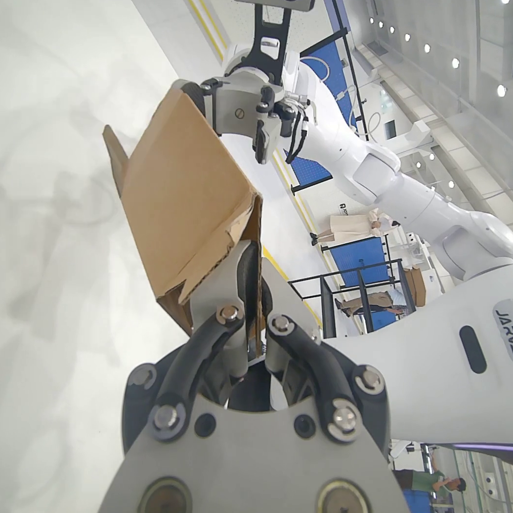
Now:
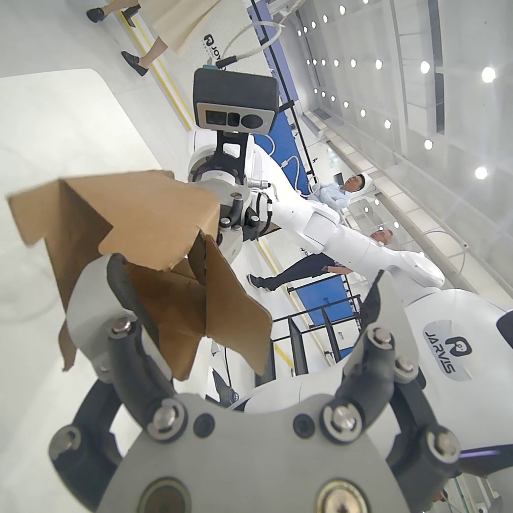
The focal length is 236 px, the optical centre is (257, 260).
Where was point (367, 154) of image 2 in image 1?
[427, 98]
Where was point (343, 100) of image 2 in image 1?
[404, 32]
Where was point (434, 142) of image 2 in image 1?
[508, 88]
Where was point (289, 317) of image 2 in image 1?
[321, 277]
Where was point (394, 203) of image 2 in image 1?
[453, 159]
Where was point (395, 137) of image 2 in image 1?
[462, 79]
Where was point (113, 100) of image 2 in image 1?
[138, 20]
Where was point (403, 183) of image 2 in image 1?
[466, 136]
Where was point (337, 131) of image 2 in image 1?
[394, 70]
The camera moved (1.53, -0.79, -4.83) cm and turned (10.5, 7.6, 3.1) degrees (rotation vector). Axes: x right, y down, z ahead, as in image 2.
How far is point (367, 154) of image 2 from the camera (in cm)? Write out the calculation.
Match in image 1: (427, 98)
Lens distortion: too large to triangulate
Depth: about 564.4 cm
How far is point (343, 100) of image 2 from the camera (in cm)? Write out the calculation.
Match in image 1: (404, 32)
Lens distortion: too large to triangulate
Depth: about 563.7 cm
